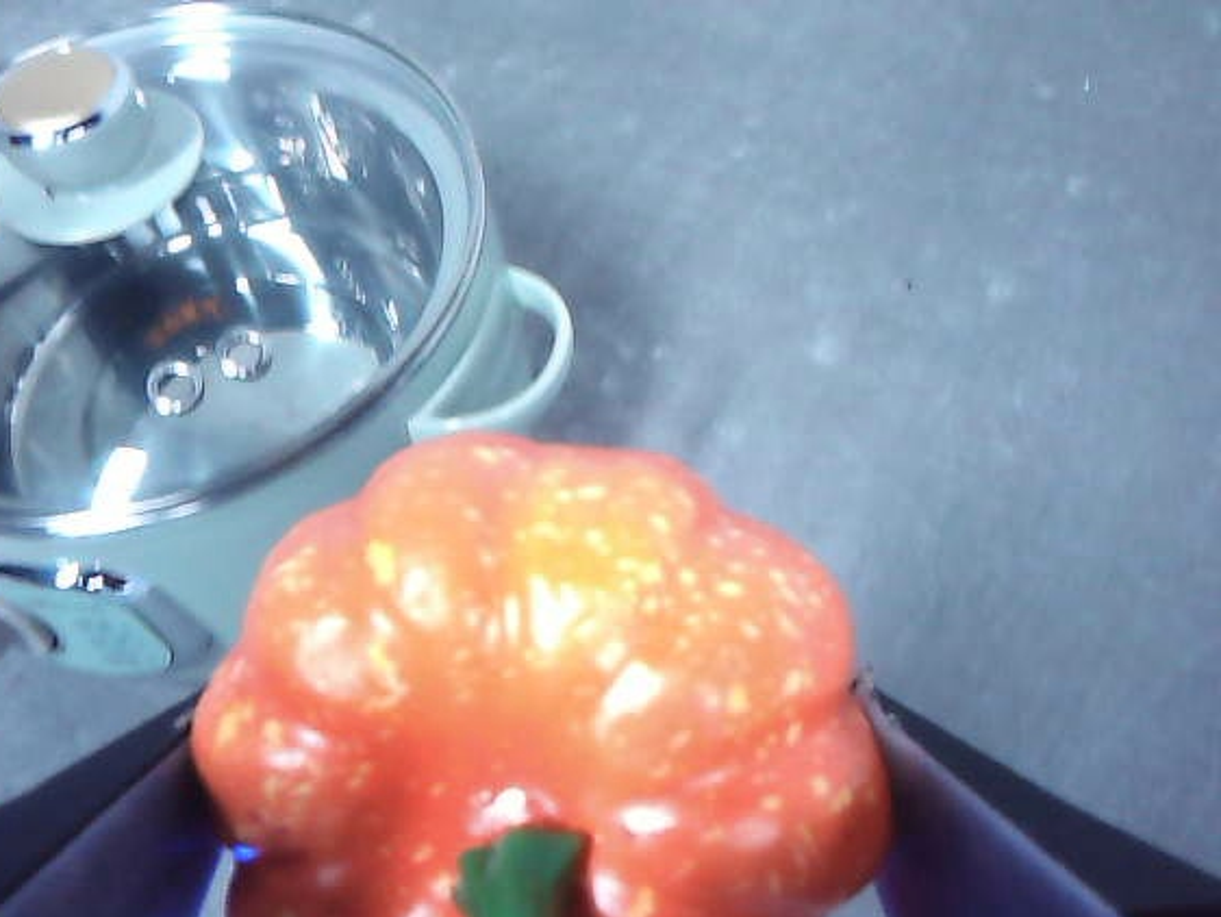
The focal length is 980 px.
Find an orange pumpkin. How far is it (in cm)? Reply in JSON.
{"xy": [548, 742], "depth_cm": 8.9}
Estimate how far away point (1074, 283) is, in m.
0.464
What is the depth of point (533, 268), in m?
0.503
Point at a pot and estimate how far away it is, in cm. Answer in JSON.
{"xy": [94, 566], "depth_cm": 29.6}
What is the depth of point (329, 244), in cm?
44.1
